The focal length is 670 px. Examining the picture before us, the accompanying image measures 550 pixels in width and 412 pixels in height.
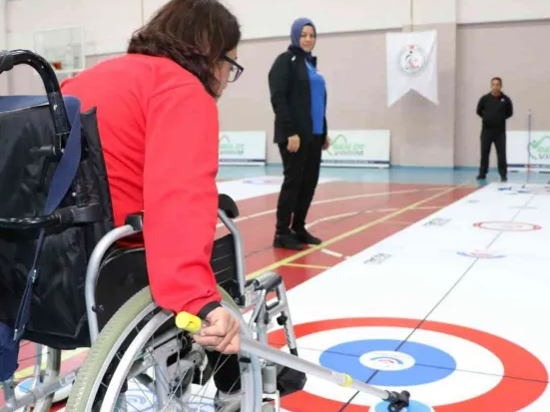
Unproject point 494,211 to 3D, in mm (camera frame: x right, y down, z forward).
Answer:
(2218, 61, 6754)

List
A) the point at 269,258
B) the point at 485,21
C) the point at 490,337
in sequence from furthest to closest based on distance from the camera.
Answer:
the point at 485,21 > the point at 269,258 > the point at 490,337

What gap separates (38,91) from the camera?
15800 millimetres

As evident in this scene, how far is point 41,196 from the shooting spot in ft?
4.23

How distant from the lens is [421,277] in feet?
13.4

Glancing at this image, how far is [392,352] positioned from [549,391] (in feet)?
2.11

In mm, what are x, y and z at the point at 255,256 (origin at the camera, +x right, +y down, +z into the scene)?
(-144, 368, 4796)

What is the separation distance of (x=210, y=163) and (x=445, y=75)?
1145 cm

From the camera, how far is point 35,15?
15.9 meters

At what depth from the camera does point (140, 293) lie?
133 centimetres

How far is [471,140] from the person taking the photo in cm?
1231

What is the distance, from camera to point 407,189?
9.17 meters

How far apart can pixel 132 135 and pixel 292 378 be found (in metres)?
0.90

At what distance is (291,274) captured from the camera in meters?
4.24

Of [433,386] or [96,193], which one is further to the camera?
[433,386]

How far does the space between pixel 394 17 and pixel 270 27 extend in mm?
2537

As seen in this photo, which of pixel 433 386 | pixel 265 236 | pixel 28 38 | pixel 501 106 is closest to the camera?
pixel 433 386

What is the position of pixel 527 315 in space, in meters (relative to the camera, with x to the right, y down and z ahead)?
(1.26, 0.55, 3.32)

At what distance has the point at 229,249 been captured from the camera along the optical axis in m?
1.70

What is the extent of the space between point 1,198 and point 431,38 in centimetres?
1138

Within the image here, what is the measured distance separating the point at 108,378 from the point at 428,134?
38.3ft

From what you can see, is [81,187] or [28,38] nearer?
[81,187]

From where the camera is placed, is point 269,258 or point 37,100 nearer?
point 37,100
